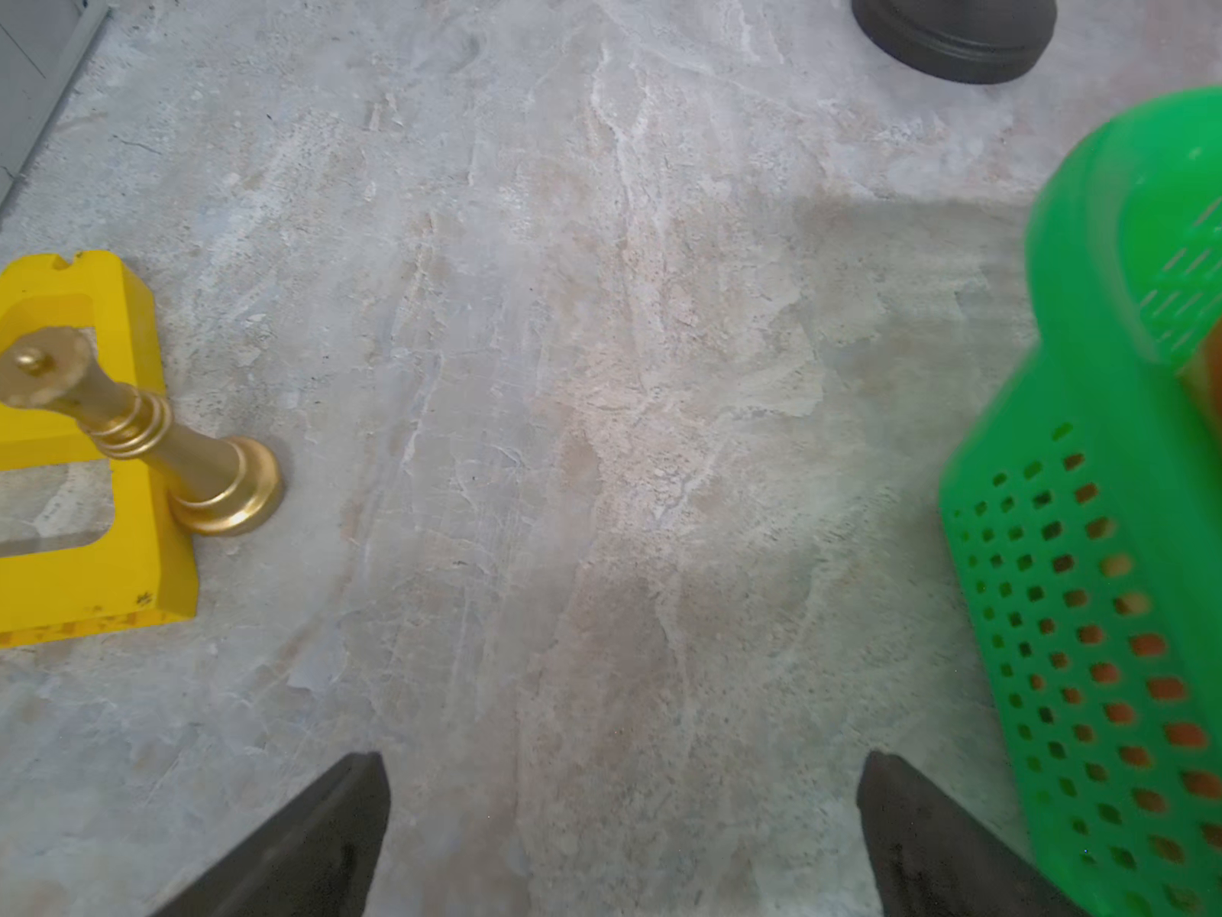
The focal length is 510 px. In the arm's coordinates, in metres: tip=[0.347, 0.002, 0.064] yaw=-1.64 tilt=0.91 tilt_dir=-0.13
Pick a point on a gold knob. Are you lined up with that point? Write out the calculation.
Gold knob: pixel (225, 479)
Spot straight below the gripper: (611, 759)
Error right in the picture ≈ -0.113 m
Error up in the picture ≈ 0.068 m
Picture right, in the arm's axes = (cos(yaw), sin(yaw)) = (cos(-1.64), sin(-1.64)) = (-0.069, -0.998)
Picture up, in the arm's axes = (-sin(yaw), cos(yaw)) = (0.998, -0.069)
Move = error right · picture right + error up · picture up = -0.113 · (-0.069, -0.998) + 0.068 · (0.998, -0.069) = (0.076, 0.108) m
Goal = tip + move = (0.347, 0.002) + (0.076, 0.108) = (0.423, 0.110) m
Length of the move = √(0.076² + 0.108²) = 0.132 m
Lined up (within 0.02 m)? 0.132 ≥ 0.02, so no
